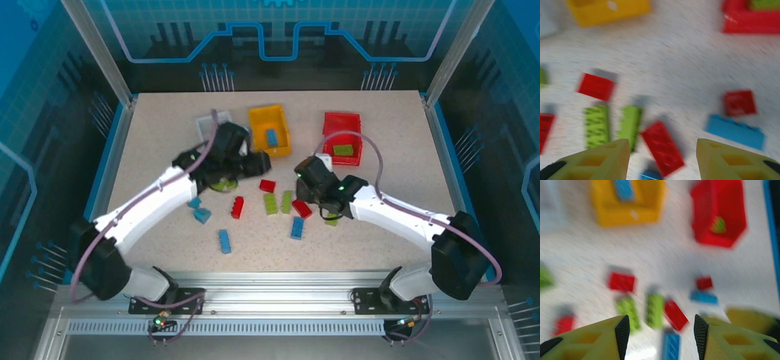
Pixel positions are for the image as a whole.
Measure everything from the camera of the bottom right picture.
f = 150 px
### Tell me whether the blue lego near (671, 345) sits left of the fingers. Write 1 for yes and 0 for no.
0

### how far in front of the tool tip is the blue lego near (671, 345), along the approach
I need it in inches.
4.9 inches.

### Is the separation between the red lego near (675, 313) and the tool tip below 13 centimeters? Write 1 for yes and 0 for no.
0

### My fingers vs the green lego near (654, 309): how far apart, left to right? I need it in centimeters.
1.4 centimeters left.

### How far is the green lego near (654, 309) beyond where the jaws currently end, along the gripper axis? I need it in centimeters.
14.0 centimeters.

